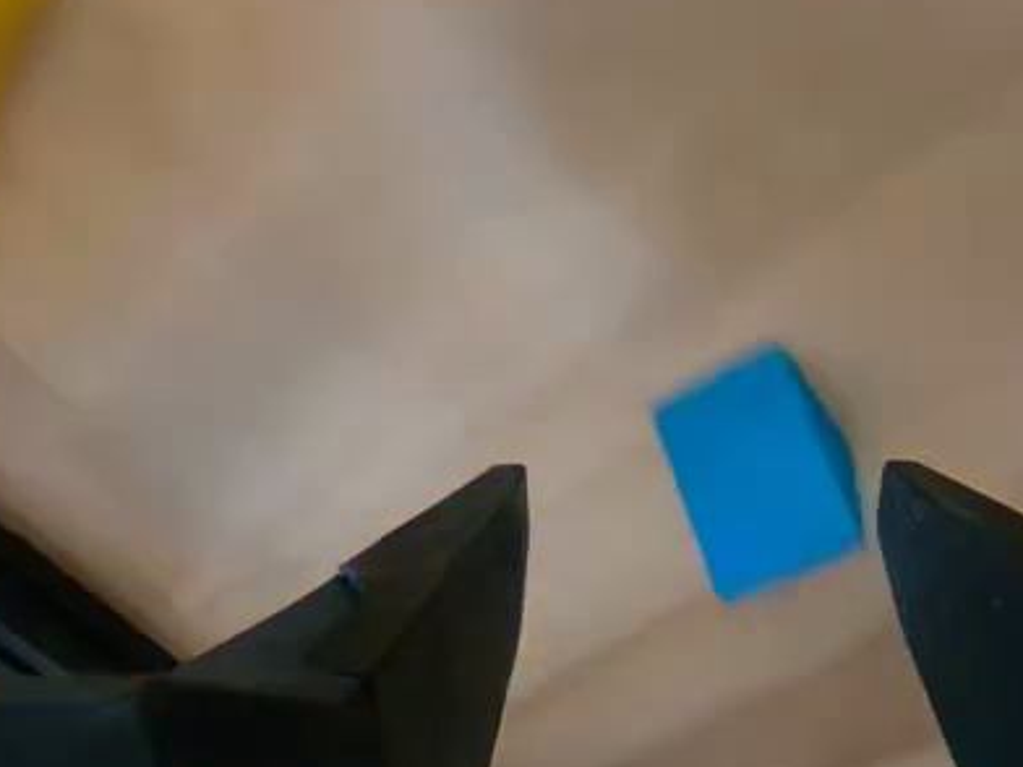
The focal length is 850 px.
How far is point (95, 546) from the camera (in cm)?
21.6
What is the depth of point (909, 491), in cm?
9.6
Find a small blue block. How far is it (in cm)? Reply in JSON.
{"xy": [750, 434], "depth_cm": 15.9}
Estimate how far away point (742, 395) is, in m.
0.162
